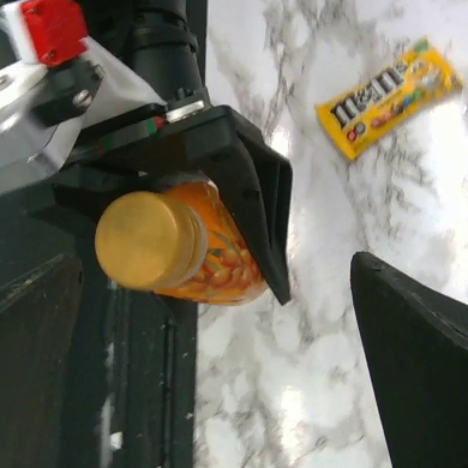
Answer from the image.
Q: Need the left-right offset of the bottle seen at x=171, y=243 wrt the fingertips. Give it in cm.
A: left 1.8
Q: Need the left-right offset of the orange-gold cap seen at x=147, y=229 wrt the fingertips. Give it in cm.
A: left 2.8
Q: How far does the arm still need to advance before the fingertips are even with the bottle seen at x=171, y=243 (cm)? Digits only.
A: 2.5
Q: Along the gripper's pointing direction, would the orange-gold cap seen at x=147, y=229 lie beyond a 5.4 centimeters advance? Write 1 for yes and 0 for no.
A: 0
